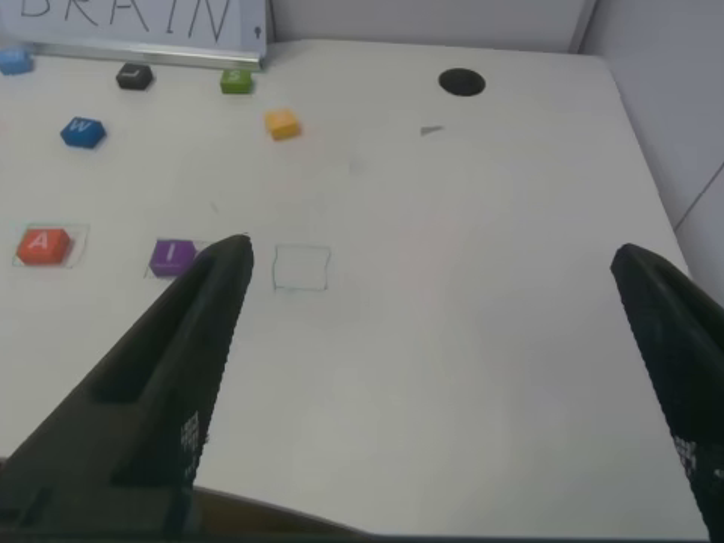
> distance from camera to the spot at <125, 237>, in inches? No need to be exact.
18 in.
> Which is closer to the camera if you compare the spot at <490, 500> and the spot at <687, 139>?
The spot at <490, 500>.
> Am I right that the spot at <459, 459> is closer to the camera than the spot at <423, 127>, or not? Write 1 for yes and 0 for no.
1
